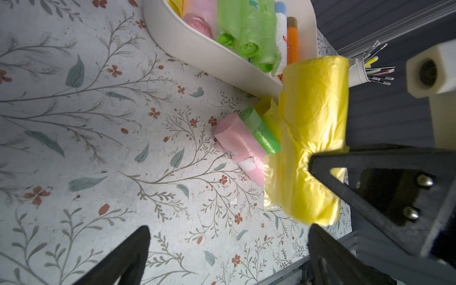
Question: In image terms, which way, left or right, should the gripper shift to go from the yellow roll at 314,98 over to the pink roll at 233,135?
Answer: left

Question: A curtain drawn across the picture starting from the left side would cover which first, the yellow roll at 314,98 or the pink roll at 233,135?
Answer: the pink roll

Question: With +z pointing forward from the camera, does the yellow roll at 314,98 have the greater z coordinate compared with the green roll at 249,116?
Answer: no

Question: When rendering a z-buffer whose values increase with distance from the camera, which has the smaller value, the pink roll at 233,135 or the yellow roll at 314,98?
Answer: the yellow roll

